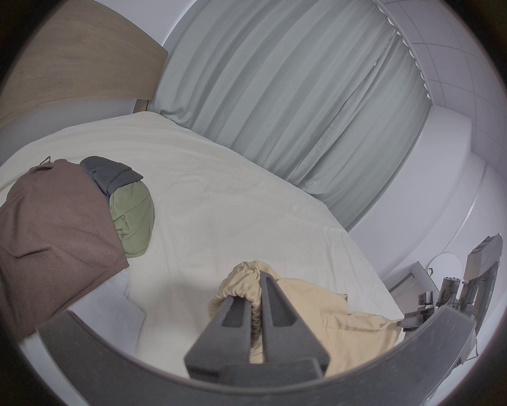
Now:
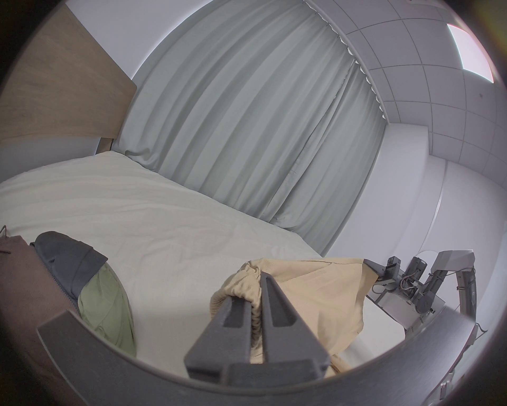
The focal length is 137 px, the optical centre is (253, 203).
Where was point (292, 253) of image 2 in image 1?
[314, 215]
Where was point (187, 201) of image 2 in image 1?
[217, 154]
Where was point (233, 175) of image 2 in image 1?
[263, 134]
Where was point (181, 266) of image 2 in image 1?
[204, 195]
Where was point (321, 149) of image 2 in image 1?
[358, 116]
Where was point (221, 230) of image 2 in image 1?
[247, 180]
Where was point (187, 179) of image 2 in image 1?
[219, 136]
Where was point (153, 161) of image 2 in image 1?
[187, 119]
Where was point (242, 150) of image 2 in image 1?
[273, 109]
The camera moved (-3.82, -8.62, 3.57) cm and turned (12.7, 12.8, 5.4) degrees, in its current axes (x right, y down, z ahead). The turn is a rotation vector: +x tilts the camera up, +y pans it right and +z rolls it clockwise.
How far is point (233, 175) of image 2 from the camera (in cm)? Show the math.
Same point in image 1: (263, 134)
Lens distortion: small
Without the rotation = (263, 134) rotated by (-12.7, -12.8, -5.4) degrees = (228, 169)
Shift in y = 169 − 175 = -6 px, too small to triangulate
Estimated depth ≈ 110.2 cm
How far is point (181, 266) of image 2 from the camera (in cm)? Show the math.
Same point in image 1: (204, 195)
Lens distortion: too large to triangulate
Estimated depth ≈ 31.1 cm
